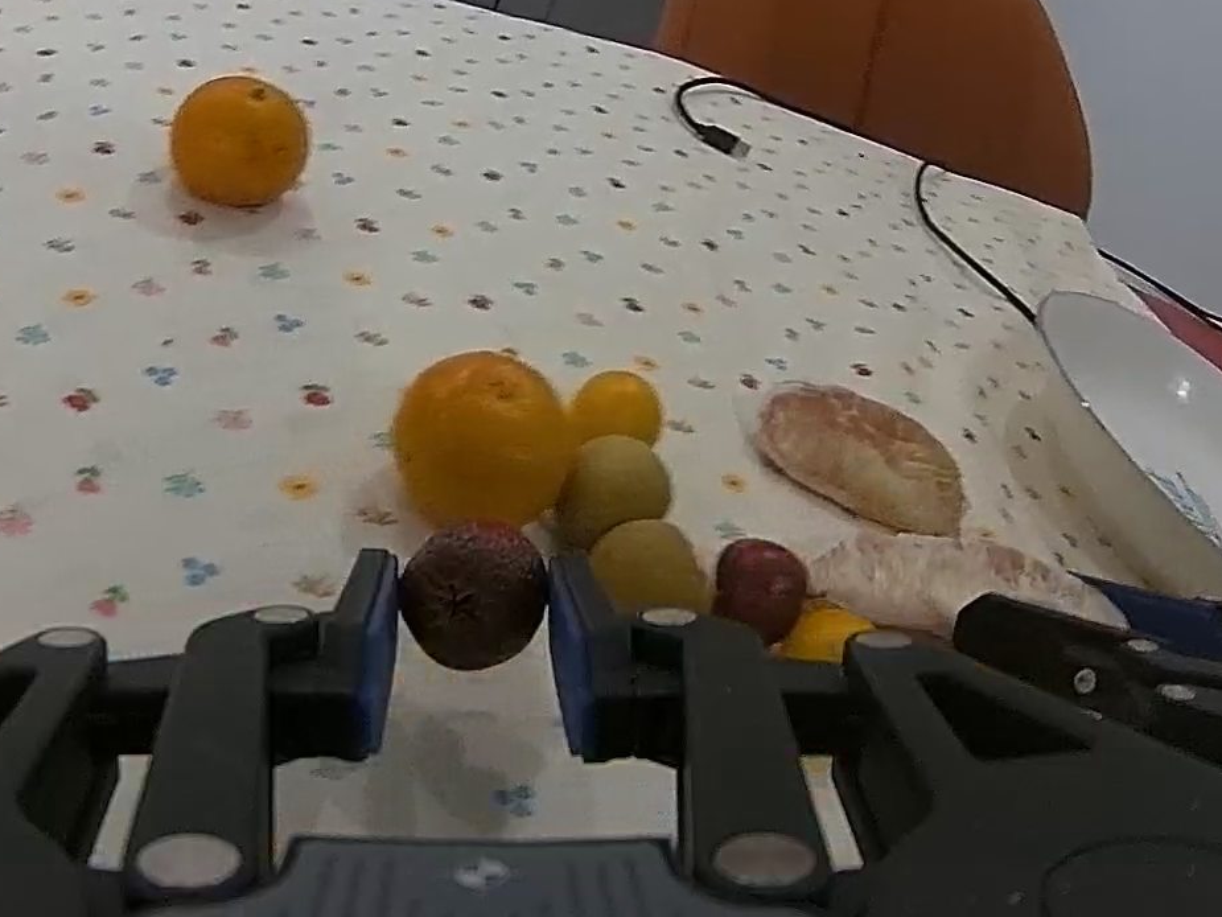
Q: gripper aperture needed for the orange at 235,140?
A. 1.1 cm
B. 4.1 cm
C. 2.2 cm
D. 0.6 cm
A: B
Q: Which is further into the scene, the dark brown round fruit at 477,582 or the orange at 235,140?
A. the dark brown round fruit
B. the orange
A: B
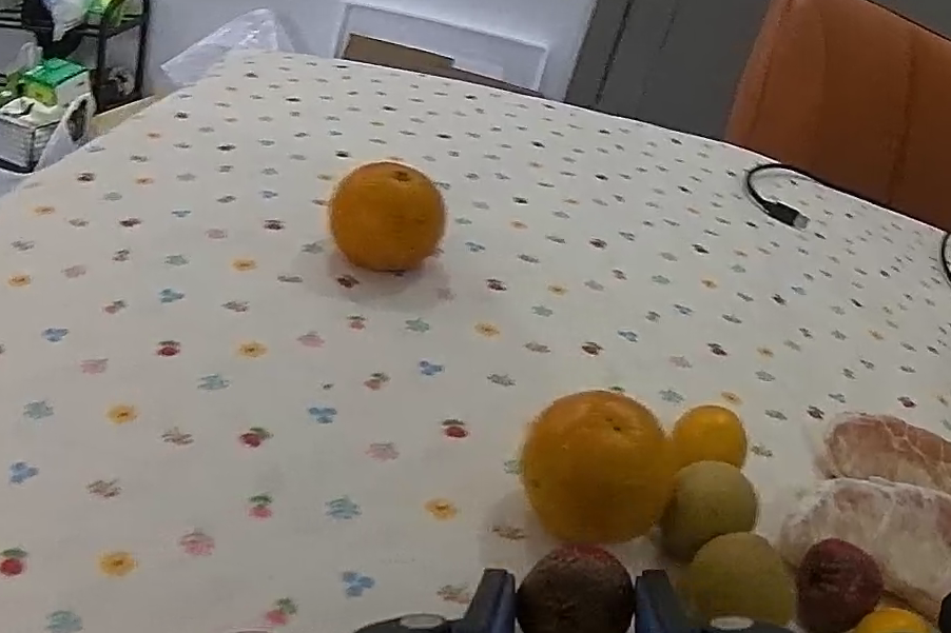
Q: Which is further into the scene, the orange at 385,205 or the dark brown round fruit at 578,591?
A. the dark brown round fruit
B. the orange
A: B
